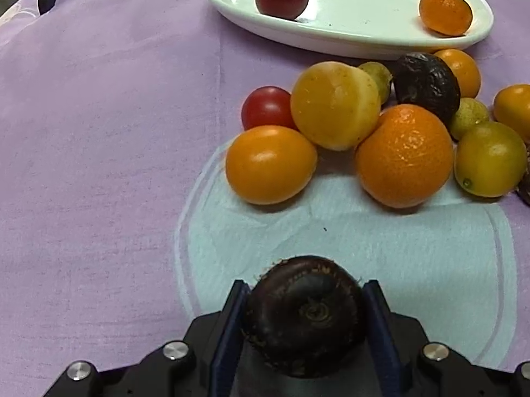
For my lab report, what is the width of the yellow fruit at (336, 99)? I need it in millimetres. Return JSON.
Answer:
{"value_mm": 37}
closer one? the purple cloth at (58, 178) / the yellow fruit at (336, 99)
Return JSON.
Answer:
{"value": "yellow fruit"}
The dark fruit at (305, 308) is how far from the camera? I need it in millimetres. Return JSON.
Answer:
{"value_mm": 104}
